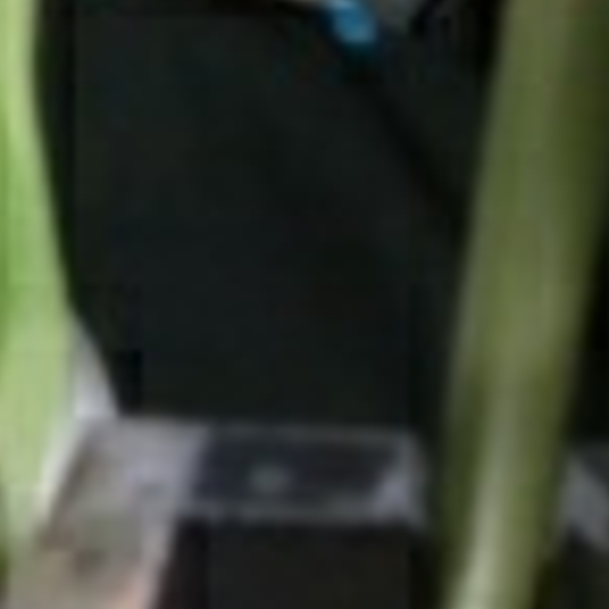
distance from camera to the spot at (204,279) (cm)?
103.0 cm

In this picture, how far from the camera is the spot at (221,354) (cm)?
102.0 cm

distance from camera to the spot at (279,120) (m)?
1.059 m

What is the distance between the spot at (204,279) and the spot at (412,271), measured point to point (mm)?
172 mm

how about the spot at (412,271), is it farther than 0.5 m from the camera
Yes

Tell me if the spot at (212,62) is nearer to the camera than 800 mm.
No

